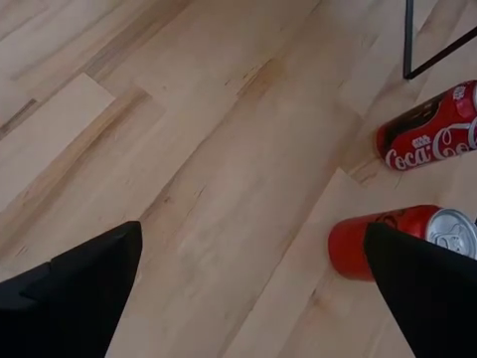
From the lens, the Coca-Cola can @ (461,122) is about 29 cm away.
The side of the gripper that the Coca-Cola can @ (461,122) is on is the right.
